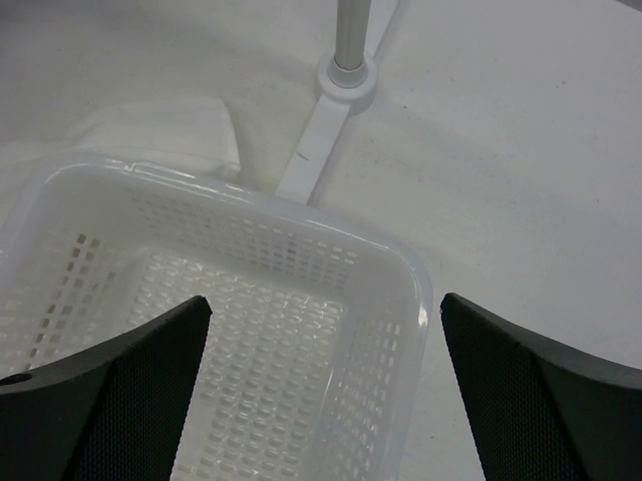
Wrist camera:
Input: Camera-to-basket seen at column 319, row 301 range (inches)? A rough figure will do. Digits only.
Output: 13
